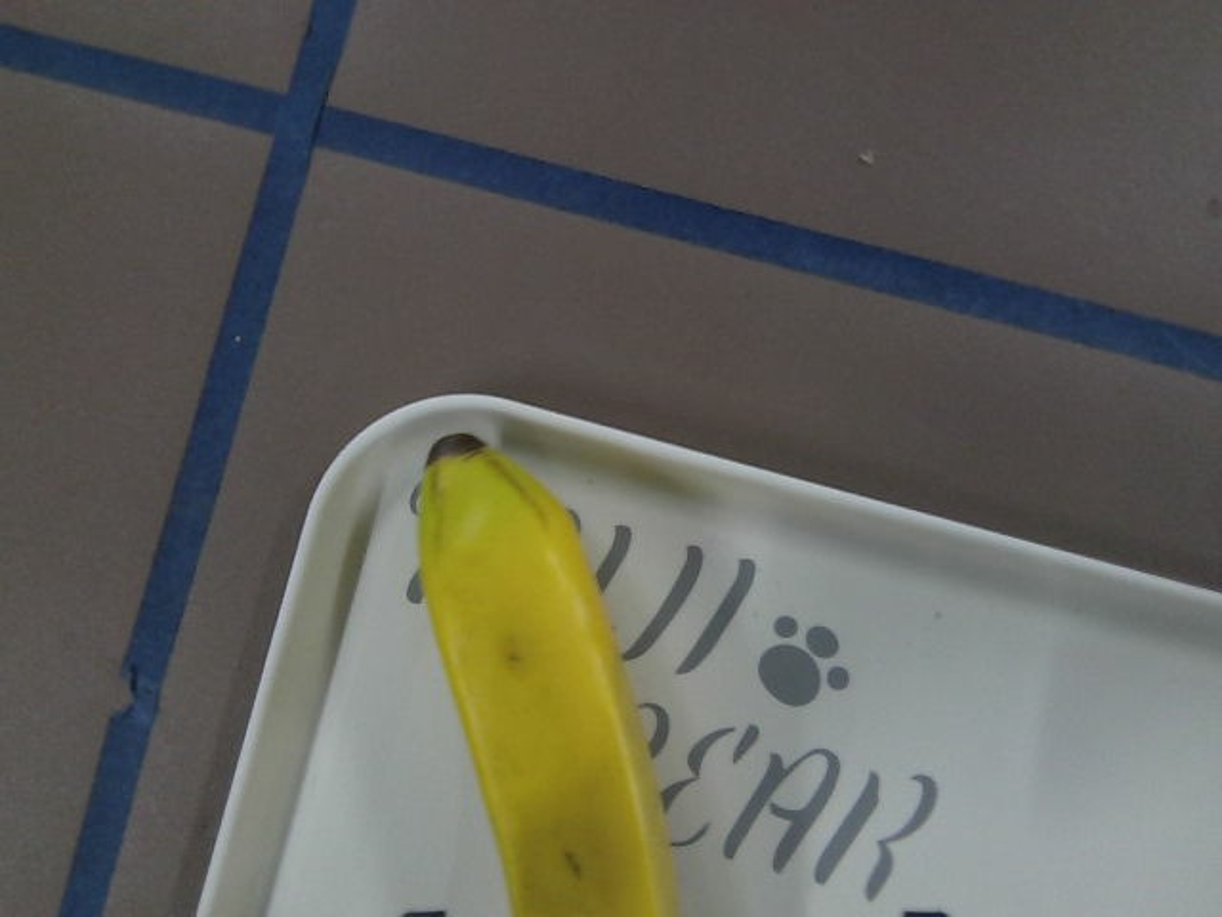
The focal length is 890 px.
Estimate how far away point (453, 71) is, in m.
0.202
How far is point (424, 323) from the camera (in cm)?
20.1
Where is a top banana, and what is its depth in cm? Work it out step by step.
Position in the image: (510, 591)
Edges: (459, 704), (619, 659)
Size in pixels = √((619 - 459)² + (704 - 659)²) = 166 px
True size ≈ 3.0 cm
Depth = focal length × true size / size in pixels = 890 × 3.0 / 166 = 16.1 cm
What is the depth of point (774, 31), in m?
0.200
